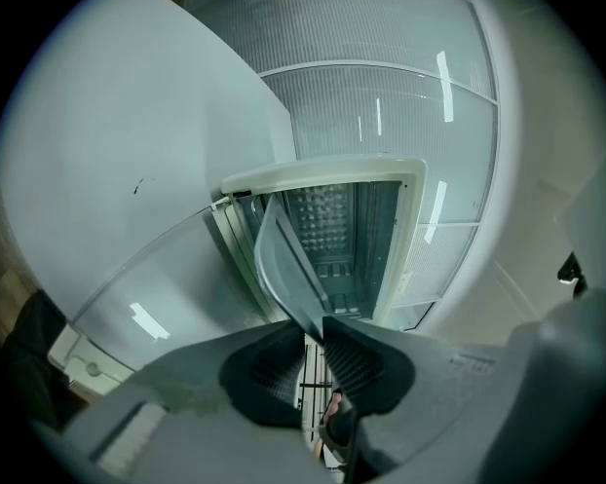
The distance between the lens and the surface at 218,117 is 6.8 in.
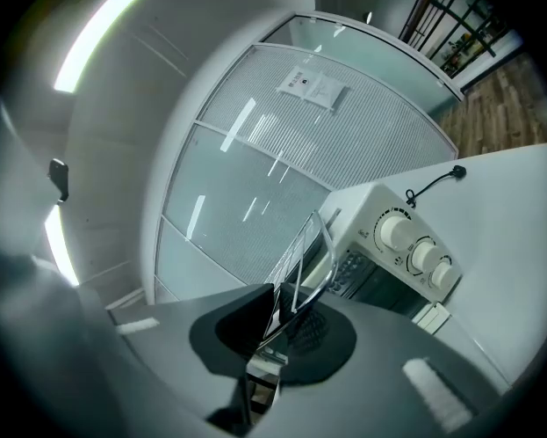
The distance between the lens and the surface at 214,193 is 43.8 in.
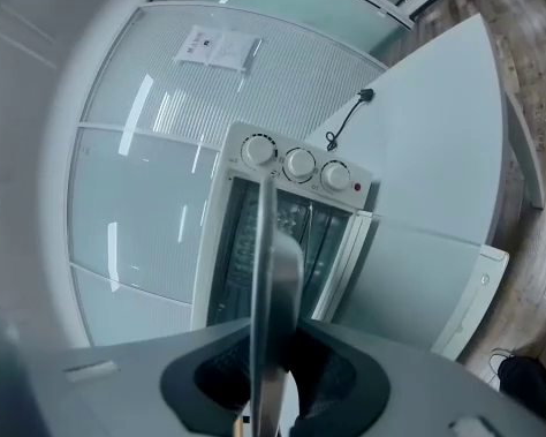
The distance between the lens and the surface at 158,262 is 40.9 in.
